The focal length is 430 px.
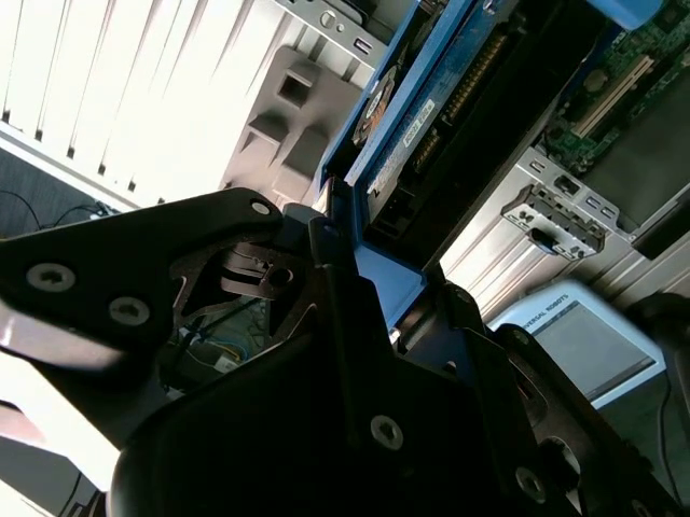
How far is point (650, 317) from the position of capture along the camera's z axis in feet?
1.805

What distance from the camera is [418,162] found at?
0.418 feet

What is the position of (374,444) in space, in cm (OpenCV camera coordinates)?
(0.5, 2.9, 6.5)

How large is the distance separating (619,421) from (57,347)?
2327 mm

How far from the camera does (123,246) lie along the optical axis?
3.15 inches

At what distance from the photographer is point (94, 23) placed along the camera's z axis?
43.9 cm

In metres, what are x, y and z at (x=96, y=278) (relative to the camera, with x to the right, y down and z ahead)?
(-0.042, 0.004, 0.072)

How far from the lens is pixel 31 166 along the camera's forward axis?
57.49 inches

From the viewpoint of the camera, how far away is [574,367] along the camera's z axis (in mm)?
586

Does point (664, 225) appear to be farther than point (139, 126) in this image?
No

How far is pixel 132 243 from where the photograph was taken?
0.081m

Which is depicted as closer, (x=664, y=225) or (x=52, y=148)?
(x=664, y=225)

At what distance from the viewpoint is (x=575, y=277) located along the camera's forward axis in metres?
0.520

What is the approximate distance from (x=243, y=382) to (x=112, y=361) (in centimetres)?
2.0

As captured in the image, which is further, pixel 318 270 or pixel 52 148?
pixel 52 148

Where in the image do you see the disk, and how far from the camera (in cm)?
(431, 120), 12.6 cm

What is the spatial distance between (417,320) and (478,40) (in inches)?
3.28

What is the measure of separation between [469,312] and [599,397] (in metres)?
0.622
